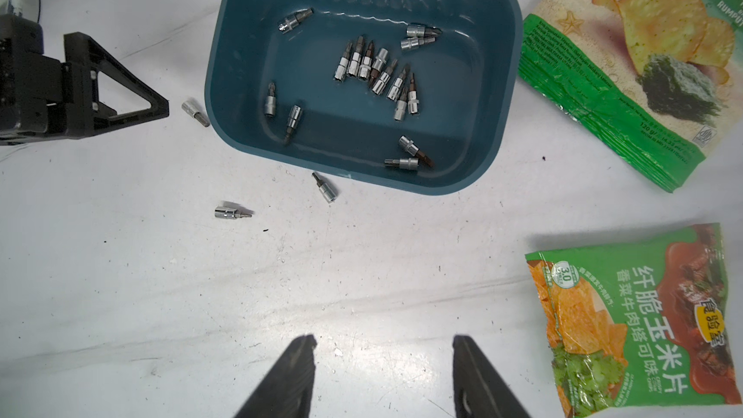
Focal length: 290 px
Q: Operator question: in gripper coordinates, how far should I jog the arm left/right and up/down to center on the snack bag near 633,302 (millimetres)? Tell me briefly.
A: It's 200 mm to the right and 95 mm down.
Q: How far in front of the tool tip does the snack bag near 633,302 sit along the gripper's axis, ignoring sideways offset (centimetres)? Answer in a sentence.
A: Depth-wise, along the approach, the snack bag near 633,302 lies in front of the fingers by 11.0 cm.
